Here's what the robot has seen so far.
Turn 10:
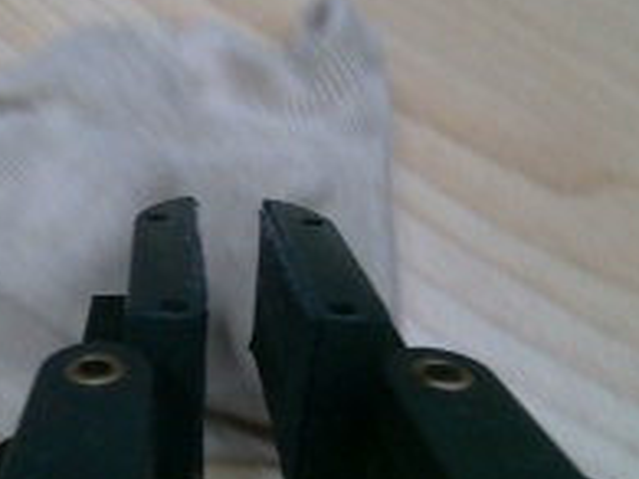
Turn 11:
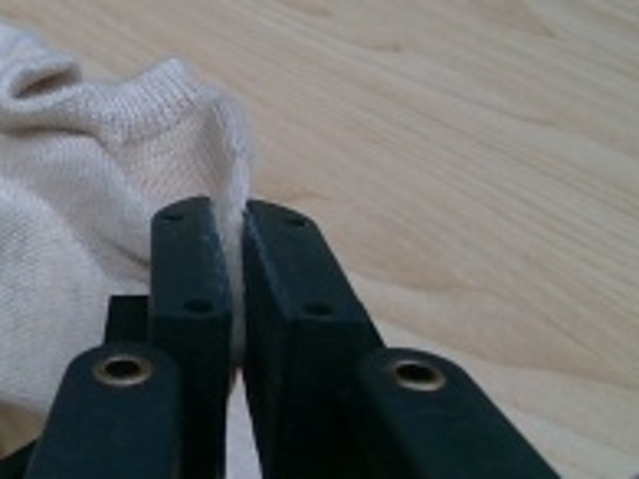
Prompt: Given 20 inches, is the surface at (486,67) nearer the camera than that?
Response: yes

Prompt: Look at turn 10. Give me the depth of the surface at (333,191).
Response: 5.6 inches

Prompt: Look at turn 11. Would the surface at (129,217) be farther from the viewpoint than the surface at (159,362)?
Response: yes

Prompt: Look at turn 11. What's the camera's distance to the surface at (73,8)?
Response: 10.3 inches

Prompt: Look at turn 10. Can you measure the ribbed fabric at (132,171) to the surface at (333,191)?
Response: 1.6 inches

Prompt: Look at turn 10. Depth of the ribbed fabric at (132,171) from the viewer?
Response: 4.9 inches

